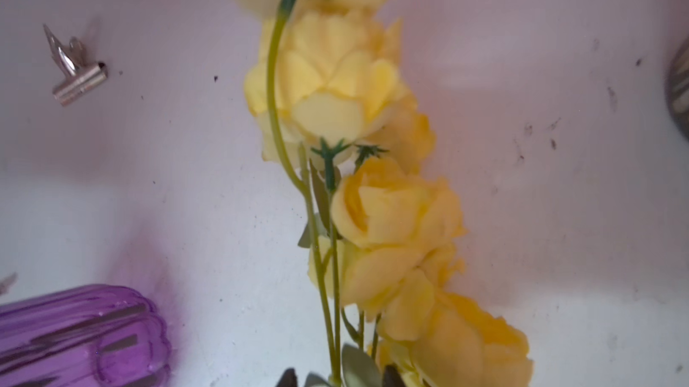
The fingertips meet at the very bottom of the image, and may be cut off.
Counting only the direction the gripper points, the small metal clip at (77,73) is ahead of the jaw tips by 9 inches.
Viewed through the wrist-mounted camera, the small metal clip at (77,73) is displaced vertically from the gripper's boresight by 3 inches up.
The TCP must translate sideways to align with the vase at (52,375), by 6 inches left.
Lining my fingers up with the small metal clip at (77,73) takes a sideways move of 10 inches left.
